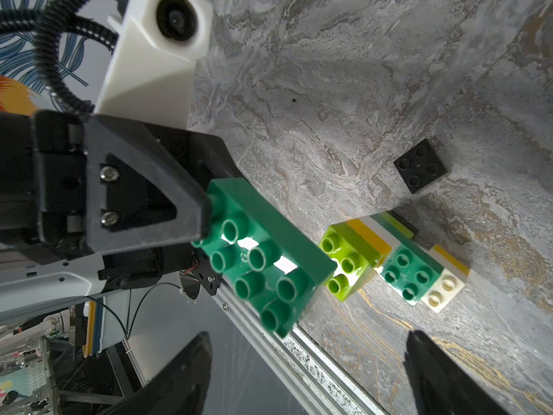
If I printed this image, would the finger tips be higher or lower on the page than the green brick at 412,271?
Lower
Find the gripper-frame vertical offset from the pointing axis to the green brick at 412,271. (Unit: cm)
Down 2.8 centimetres
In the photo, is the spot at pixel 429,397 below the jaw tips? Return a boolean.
True
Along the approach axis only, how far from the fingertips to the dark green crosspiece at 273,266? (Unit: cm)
1.2 centimetres
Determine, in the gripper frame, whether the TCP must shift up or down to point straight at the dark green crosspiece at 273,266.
Up
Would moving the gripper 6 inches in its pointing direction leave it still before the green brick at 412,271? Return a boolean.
False
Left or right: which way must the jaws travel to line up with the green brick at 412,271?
Right
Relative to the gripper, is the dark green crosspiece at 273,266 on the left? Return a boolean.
True
